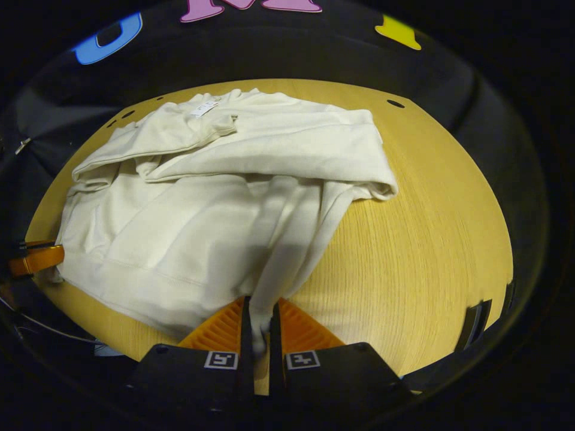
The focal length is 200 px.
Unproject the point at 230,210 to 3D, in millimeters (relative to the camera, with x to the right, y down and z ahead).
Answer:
(-52, -6, 172)

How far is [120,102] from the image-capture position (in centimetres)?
40.9

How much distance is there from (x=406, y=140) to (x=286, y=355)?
15.80 inches

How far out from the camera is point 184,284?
5.19 inches

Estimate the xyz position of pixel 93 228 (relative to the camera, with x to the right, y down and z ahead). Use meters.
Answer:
(-0.257, 0.019, 0.156)

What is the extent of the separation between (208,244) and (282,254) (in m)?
0.064

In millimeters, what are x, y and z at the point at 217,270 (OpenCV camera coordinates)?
(-55, 51, 142)

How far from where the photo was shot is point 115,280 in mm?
120

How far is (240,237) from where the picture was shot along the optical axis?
0.520ft

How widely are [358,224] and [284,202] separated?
8.1 cm

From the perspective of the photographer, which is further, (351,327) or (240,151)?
(240,151)

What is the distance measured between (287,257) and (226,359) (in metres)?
0.102

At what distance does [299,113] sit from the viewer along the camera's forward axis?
0.932ft

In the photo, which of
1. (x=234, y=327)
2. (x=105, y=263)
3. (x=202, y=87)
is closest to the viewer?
(x=234, y=327)

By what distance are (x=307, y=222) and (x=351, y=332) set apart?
0.389ft

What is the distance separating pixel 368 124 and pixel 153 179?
0.292 metres

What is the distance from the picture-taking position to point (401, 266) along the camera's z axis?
0.164 metres

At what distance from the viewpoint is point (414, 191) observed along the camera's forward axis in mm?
220

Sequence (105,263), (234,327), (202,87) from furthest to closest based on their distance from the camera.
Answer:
(202,87) → (105,263) → (234,327)

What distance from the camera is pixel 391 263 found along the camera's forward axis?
165 mm

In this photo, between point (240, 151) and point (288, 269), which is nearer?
point (288, 269)

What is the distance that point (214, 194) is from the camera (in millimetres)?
181

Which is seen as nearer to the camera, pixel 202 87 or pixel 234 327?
pixel 234 327
